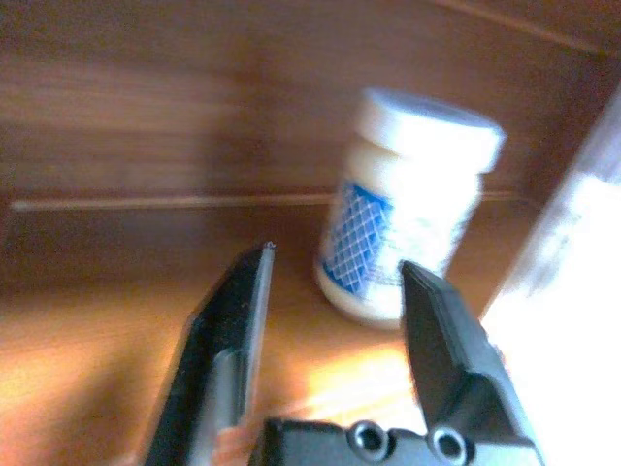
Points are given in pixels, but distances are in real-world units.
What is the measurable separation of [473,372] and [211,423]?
5.1 cm

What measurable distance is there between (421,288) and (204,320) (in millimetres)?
57

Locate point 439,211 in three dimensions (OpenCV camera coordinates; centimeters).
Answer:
(4.8, -0.9, 14.3)

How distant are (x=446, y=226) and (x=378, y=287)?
37 millimetres

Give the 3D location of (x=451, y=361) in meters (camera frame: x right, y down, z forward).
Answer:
(0.029, 0.026, 0.079)

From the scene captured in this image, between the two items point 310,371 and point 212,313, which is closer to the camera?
point 212,313

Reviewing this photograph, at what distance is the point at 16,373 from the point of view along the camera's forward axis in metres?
0.13

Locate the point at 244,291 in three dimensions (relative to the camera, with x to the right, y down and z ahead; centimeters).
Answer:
(-1.5, 1.3, 8.8)

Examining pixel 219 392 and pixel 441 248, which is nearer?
pixel 219 392

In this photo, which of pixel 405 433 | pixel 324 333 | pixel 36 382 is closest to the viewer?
pixel 405 433

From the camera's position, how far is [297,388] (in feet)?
0.47

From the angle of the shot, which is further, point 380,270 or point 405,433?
point 380,270

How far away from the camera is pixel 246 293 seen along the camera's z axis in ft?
0.29

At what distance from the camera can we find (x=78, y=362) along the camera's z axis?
0.450 ft

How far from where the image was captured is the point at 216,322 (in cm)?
7.9

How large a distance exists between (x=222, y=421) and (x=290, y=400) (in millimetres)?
69

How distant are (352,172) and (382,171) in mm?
16

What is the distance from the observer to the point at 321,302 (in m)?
0.19

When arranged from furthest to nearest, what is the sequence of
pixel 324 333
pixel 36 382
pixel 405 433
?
1. pixel 324 333
2. pixel 36 382
3. pixel 405 433

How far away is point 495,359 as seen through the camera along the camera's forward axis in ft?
0.26

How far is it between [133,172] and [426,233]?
0.579ft

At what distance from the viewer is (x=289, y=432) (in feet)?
0.20

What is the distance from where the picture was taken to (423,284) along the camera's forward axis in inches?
4.06
